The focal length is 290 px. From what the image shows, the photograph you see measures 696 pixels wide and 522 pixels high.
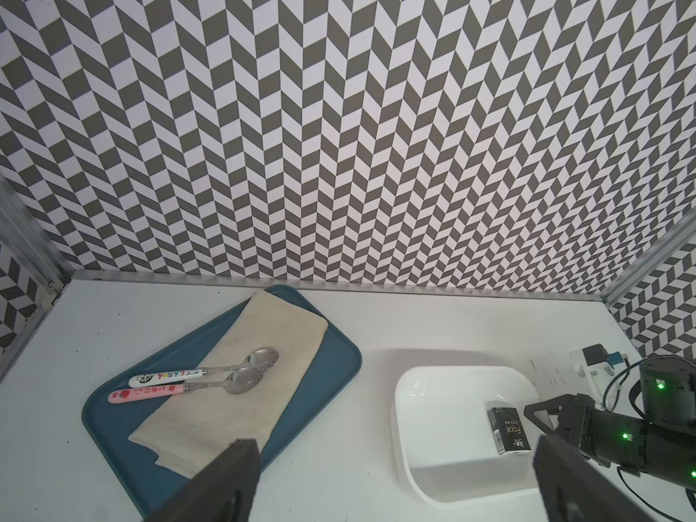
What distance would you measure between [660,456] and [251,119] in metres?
0.58

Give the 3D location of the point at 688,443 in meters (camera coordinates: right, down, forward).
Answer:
(0.333, 0.167, 0.249)

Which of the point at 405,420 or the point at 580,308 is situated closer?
the point at 405,420

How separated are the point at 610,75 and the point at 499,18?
192 mm

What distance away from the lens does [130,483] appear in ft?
1.16

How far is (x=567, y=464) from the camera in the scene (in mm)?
68

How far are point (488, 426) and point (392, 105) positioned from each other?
479 millimetres

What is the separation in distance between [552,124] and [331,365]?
494mm

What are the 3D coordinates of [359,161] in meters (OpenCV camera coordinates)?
(0.021, -0.138, 0.440)

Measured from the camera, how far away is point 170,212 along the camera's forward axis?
479 mm

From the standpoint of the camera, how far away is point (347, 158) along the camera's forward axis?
436 millimetres

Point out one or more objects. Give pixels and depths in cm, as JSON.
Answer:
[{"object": "blue tray", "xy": [329, 361], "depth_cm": 49.2}]

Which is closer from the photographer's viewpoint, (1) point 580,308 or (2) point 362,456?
(2) point 362,456

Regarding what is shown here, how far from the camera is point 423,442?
423 millimetres

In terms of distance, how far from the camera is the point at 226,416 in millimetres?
408

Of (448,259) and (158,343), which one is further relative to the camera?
(448,259)

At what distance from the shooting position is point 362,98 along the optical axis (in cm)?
37.9

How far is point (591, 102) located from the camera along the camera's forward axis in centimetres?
39.8
